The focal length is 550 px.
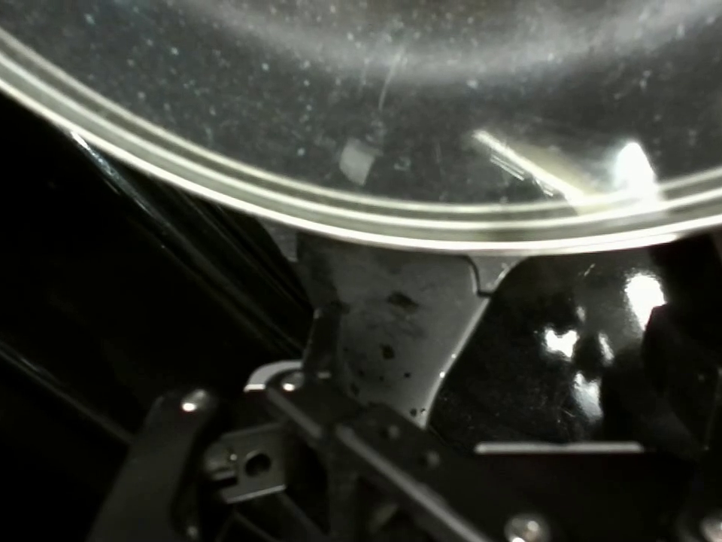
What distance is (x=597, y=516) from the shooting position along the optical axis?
7.9cm

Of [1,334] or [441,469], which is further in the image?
[1,334]

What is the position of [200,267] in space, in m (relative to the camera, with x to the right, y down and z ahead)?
(-0.076, -0.002, 0.268)

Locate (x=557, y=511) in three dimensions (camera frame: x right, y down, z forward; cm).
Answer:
(2.8, 3.5, 7.8)

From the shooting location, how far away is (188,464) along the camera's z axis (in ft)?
0.297

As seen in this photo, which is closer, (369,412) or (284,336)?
(369,412)

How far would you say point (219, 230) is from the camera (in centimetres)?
26.4

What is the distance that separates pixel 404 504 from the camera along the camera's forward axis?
0.264 ft

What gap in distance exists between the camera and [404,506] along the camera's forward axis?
80mm

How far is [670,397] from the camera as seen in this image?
0.142 meters

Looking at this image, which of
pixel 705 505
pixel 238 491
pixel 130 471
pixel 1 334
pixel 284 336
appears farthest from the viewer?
pixel 284 336

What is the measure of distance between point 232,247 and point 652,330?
0.608ft

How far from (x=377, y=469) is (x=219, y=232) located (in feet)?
0.653

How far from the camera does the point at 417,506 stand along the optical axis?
78 millimetres

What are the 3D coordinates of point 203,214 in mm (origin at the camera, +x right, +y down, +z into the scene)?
(-73, -26, 263)

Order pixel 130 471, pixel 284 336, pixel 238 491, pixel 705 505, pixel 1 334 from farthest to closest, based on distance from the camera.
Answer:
1. pixel 284 336
2. pixel 1 334
3. pixel 238 491
4. pixel 130 471
5. pixel 705 505

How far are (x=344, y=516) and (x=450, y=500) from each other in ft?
0.109

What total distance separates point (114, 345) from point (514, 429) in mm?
207

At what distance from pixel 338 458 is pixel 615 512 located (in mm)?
44

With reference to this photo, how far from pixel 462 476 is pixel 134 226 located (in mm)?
221

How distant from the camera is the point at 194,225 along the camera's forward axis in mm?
266

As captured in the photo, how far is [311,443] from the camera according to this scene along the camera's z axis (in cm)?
10.1

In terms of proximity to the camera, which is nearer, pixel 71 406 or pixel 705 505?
pixel 705 505
